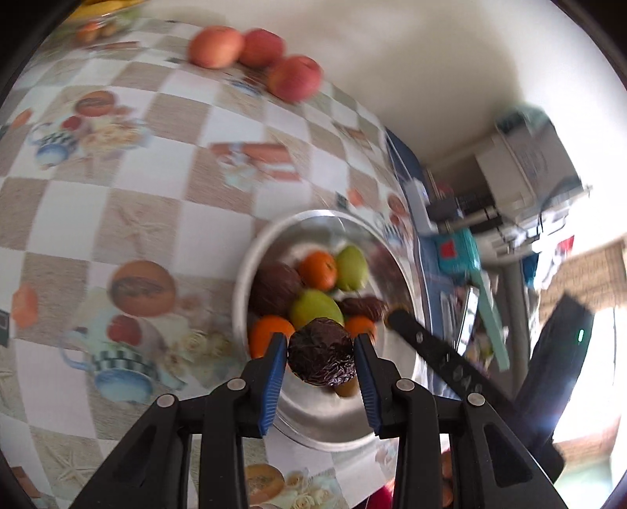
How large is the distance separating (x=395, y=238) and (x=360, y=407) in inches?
9.81

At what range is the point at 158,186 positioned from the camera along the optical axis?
0.502 ft

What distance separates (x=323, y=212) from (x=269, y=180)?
0.214 feet

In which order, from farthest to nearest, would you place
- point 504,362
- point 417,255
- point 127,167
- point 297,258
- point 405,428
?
point 504,362
point 417,255
point 297,258
point 127,167
point 405,428

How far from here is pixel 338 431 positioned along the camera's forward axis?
186 mm

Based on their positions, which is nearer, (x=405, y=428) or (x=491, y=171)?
(x=405, y=428)

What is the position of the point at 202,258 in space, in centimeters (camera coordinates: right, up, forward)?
(-8.8, 1.4, 17.0)

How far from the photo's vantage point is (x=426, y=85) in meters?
0.371

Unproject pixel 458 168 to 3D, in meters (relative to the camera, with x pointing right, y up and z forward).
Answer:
(0.432, 0.331, 0.593)

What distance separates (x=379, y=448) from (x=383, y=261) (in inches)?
9.06

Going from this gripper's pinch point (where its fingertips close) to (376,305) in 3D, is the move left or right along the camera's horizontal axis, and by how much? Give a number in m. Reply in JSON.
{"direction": "right", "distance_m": 0.060}

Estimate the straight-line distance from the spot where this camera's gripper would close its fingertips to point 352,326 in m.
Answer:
0.102

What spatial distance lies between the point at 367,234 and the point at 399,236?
0.403 ft

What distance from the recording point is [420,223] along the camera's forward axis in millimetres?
434

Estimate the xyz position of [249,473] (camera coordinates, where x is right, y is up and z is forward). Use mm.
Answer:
(-54, -157, 137)

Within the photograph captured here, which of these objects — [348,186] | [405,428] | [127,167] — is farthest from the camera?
[348,186]

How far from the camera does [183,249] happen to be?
161 millimetres

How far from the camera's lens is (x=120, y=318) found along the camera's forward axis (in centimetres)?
11.8

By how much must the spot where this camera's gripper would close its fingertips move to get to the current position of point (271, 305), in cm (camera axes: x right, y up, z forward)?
(-3.4, 1.2, 4.5)

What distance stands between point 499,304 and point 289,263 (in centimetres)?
78.7

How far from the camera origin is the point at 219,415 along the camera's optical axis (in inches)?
2.39

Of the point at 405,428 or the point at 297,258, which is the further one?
the point at 297,258

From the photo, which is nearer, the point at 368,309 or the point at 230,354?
the point at 230,354

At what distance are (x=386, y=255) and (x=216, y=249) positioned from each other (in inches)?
7.62

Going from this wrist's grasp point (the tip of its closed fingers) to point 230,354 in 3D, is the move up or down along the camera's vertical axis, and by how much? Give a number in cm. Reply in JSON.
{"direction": "down", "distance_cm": 2.4}

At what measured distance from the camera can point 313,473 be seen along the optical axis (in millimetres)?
169

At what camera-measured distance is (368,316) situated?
0.784 ft
